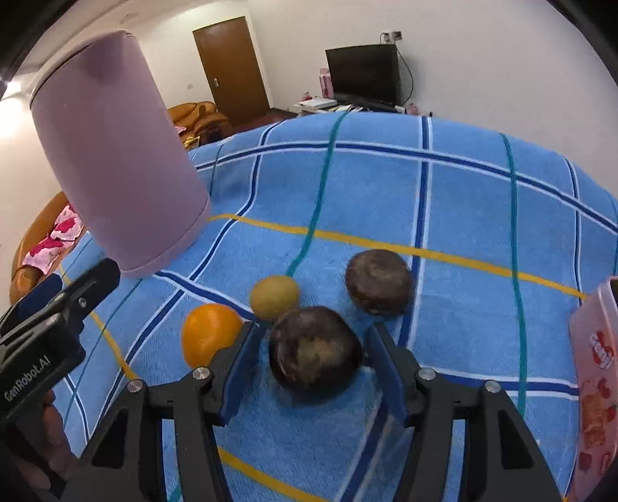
Distance from camera to the surface at (168, 132): does it exceed 100 mm? -> yes
What distance separates the surface at (214, 256) from the surface at (184, 309)? -> 50 mm
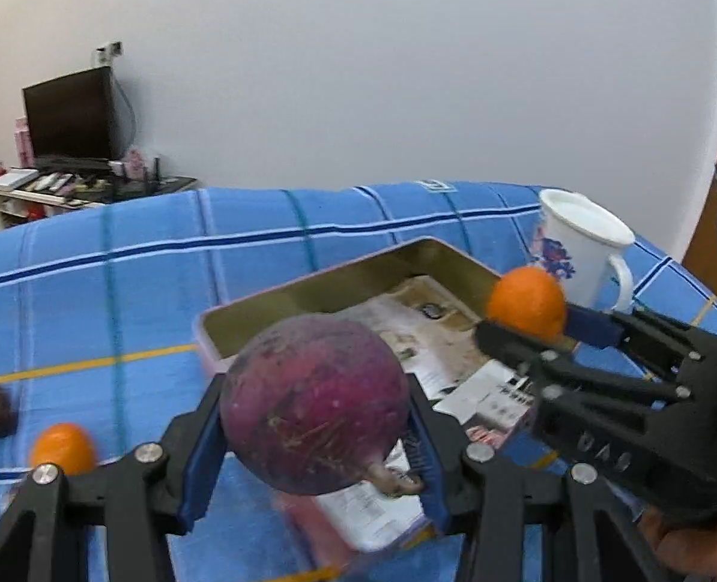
Distance from camera to the surface at (214, 33): does it exceed 500 mm? -> yes
What distance separates the surface at (214, 33) from the surface at (562, 45)? -> 1223 mm
